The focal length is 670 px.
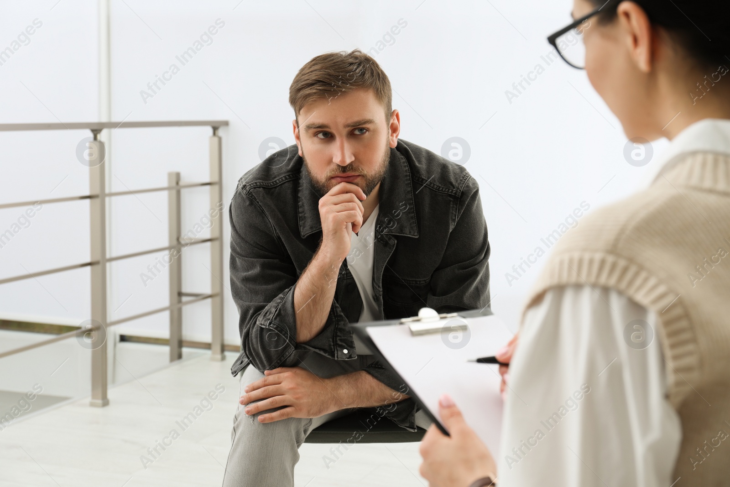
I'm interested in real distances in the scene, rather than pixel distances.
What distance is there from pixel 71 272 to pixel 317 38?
1.65 m

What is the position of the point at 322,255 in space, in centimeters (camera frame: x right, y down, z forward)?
(-9, 3, 138)

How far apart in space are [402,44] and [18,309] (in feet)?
7.38

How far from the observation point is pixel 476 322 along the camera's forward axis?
107cm

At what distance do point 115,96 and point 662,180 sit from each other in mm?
3183

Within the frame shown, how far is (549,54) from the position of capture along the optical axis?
8.77ft

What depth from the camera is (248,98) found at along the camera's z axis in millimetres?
3131

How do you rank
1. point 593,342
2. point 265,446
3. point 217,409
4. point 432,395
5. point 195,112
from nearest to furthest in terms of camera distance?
point 593,342, point 432,395, point 265,446, point 217,409, point 195,112

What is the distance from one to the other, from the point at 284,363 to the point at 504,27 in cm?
191

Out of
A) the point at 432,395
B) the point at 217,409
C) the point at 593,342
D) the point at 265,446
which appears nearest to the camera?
the point at 593,342

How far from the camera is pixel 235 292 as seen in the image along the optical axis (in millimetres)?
1491

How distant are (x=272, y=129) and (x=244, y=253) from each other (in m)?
1.72

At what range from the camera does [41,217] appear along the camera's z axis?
3.22 metres

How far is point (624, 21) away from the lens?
0.53 meters

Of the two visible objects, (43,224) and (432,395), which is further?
(43,224)

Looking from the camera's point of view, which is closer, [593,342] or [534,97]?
[593,342]

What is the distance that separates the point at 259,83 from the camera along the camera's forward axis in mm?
3109

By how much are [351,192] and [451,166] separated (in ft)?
0.90

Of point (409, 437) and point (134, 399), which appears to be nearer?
point (409, 437)

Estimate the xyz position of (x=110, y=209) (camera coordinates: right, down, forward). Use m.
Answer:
(-1.26, -0.17, 3.32)

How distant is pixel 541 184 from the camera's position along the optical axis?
2.77 metres

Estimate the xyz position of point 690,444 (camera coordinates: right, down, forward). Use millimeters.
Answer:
(243, 150, 499)

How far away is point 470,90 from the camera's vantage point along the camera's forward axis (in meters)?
2.83
